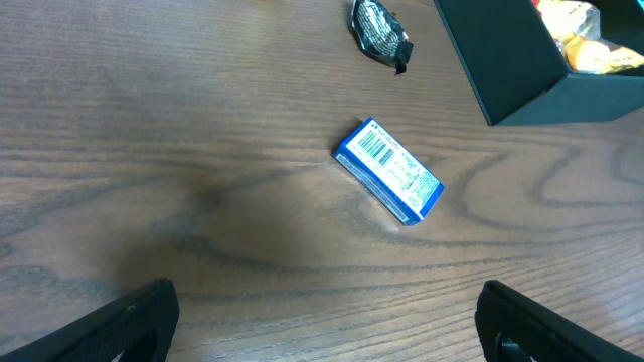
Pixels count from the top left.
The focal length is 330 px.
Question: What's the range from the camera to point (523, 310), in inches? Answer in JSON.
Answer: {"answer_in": 2.9}

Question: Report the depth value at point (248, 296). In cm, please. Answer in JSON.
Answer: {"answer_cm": 18.8}

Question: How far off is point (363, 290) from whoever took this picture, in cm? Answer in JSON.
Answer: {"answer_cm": 21.2}

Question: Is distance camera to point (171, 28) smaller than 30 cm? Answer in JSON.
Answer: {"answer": true}

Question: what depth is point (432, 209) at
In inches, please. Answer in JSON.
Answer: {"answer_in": 10.0}

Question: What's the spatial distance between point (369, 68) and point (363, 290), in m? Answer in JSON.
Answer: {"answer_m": 0.187}

